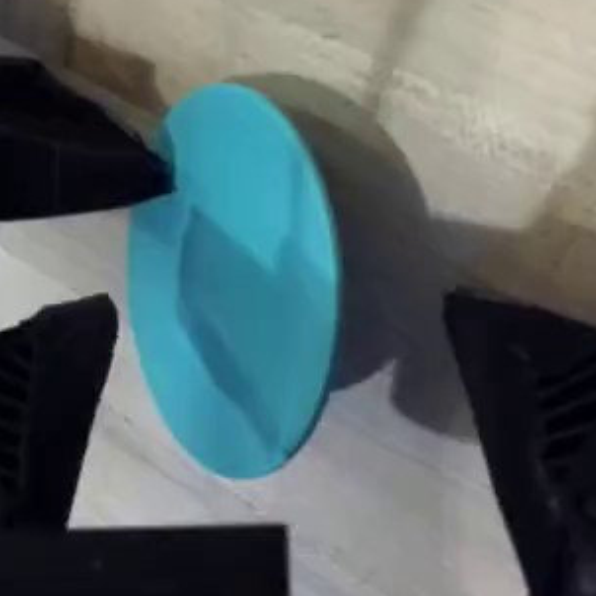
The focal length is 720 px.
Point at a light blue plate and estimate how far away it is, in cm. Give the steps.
Position in the image: (233, 271)
Endpoints: (234, 85), (234, 476)
Size in pixels = 476 − 85 = 391 px
Real size ≈ 11.4 cm
Distance from the camera = focal length × real size ÷ size in pixels = 720 × 11.4 ÷ 391 = 21.0 cm
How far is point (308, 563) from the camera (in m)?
0.28
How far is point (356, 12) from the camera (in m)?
0.19
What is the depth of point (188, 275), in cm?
23.0
